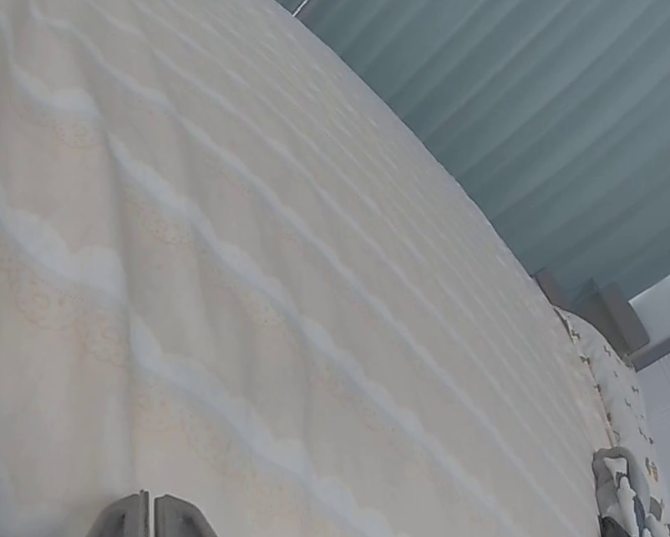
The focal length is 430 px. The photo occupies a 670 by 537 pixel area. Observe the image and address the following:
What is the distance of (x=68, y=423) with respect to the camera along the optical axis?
0.099m

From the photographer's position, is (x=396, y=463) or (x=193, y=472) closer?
(x=193, y=472)

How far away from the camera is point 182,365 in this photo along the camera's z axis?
0.482ft

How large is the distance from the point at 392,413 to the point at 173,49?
312 mm

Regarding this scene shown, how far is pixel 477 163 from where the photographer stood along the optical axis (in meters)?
1.623

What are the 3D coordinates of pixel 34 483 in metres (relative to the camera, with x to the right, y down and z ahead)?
(-0.071, 0.056, 0.083)

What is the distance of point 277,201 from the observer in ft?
0.940

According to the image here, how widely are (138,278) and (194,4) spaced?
455 mm

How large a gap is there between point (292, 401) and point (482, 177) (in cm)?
161.5

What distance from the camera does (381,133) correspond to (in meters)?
0.779

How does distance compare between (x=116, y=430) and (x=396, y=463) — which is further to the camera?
(x=396, y=463)

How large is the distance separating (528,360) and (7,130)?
71.0 centimetres

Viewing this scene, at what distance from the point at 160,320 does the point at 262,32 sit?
1.976ft

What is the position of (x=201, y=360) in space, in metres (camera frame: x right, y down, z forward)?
(-0.048, 0.035, 0.155)

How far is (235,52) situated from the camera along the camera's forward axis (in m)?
0.438

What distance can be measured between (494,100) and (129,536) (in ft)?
5.498

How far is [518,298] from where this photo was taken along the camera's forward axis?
925 mm

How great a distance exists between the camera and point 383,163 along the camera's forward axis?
0.625 metres

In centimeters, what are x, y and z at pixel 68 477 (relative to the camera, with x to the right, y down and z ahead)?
(-6.6, 5.7, 9.2)

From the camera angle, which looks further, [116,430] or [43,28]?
[43,28]

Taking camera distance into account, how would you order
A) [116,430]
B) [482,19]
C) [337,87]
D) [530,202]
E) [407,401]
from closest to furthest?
1. [116,430]
2. [407,401]
3. [337,87]
4. [482,19]
5. [530,202]

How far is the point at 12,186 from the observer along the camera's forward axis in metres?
0.125

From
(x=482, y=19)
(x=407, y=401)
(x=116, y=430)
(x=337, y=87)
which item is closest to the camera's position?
(x=116, y=430)
